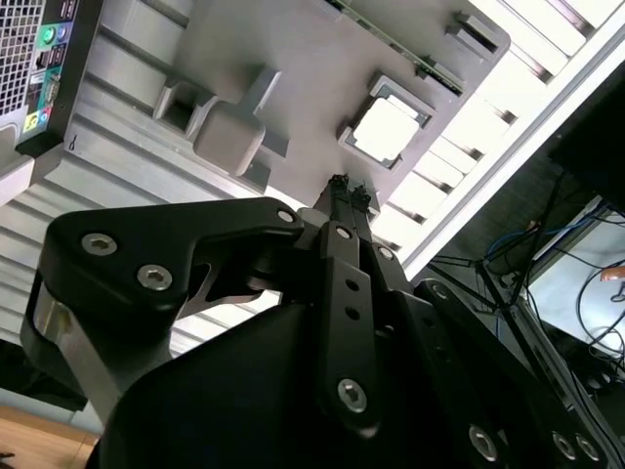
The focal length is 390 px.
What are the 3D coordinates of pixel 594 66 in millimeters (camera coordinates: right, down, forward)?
(228, -133, 308)

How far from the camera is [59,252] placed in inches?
2.83

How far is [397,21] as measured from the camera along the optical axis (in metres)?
0.287

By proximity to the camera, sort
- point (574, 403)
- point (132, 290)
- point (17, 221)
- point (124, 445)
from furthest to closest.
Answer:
1. point (574, 403)
2. point (17, 221)
3. point (132, 290)
4. point (124, 445)

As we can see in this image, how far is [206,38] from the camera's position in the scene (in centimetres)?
29.6

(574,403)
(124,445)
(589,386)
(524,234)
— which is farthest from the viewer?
(589,386)

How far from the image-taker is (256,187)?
32.1 centimetres

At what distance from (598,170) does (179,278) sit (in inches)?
51.06

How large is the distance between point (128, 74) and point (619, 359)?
6.650 ft

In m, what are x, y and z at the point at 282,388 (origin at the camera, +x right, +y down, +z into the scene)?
(-0.005, 0.027, 0.068)

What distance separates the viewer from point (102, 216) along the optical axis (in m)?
0.082

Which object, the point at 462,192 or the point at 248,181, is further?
the point at 462,192

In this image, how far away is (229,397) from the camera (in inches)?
2.43

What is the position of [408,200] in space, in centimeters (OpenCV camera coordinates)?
(9.5, -3.1, 37.5)

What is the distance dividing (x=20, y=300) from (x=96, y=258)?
1.599ft

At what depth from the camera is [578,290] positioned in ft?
4.439

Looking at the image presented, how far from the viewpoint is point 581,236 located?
1.231 metres

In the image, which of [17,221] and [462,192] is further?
[17,221]

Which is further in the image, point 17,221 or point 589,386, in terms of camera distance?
point 589,386

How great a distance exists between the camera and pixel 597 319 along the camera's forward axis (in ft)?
4.693

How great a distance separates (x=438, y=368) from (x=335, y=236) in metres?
0.051

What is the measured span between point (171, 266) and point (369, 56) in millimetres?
273

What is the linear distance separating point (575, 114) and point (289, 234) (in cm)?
137.5
